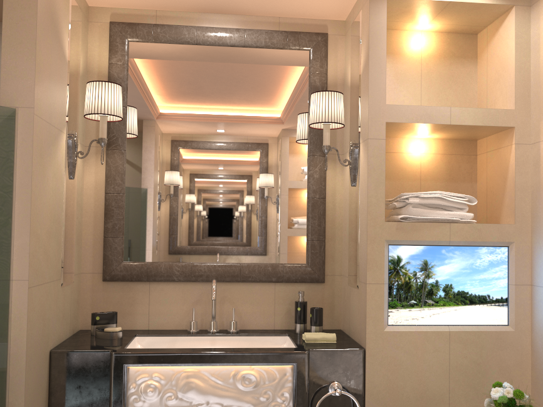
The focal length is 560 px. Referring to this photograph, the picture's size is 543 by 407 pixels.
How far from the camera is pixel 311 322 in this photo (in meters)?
2.69

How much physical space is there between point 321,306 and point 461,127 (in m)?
1.13

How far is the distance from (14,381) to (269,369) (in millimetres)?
983

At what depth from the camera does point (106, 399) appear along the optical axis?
230 centimetres

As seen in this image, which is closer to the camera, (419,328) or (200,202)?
(419,328)

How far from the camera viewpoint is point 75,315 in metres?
2.70

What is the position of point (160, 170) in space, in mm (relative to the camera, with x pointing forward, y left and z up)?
(2844, 564, 166)

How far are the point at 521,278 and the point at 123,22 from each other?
7.53ft

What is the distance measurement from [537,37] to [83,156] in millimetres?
2220

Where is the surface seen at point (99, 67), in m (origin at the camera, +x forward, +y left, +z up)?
(2.86, 0.88, 0.69)

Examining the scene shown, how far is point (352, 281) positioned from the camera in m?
2.68

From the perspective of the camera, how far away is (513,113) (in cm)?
253

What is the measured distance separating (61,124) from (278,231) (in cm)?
116

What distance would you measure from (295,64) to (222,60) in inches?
15.1

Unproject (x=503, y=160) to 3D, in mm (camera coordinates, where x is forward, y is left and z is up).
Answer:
(2620, -1099, 202)

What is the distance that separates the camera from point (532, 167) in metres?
2.51

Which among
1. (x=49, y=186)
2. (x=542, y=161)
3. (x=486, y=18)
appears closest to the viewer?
(x=49, y=186)

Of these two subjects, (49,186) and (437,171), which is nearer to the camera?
(49,186)

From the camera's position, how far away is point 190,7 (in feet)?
9.41

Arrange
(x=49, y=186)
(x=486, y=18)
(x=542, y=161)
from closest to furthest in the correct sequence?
(x=49, y=186), (x=542, y=161), (x=486, y=18)

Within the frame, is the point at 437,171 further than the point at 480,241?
Yes

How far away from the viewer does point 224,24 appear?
2.93 meters

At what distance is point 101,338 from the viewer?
255 centimetres
